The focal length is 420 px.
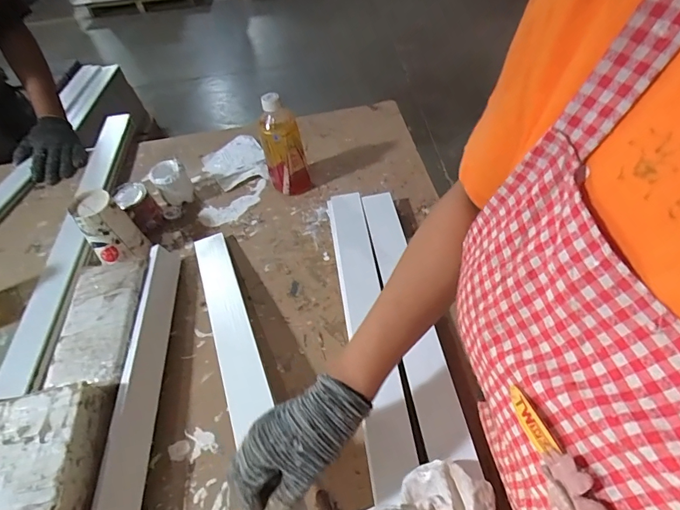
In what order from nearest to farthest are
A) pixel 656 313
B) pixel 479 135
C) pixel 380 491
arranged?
pixel 656 313 < pixel 479 135 < pixel 380 491

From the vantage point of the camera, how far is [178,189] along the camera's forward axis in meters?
0.772

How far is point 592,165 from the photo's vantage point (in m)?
0.198

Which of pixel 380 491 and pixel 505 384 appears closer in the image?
pixel 505 384

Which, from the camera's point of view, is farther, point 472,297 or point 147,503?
point 147,503

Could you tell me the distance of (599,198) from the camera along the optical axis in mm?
192

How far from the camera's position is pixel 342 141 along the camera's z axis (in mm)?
885

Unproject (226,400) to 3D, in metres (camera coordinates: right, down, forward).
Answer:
(-0.148, 0.189, 0.550)

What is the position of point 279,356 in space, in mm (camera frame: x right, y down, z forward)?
(-84, 141, 589)

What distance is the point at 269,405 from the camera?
1.790 feet

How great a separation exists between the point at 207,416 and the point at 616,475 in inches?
18.95

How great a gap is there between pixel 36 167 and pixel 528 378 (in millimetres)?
1032

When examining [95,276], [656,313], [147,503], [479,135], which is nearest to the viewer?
[656,313]

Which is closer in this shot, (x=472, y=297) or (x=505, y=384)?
(x=505, y=384)

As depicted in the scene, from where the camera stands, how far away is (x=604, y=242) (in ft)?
0.583

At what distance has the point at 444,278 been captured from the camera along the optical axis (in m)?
0.398

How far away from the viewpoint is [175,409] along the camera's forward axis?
0.557 meters

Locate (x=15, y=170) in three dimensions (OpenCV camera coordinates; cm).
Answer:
(-70.1, -18.3, 92.0)

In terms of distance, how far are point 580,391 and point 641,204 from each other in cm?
8.4

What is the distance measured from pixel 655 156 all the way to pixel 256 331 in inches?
20.93

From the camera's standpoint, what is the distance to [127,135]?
1.022 metres

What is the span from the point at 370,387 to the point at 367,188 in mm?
480

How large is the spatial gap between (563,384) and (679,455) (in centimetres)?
4.9
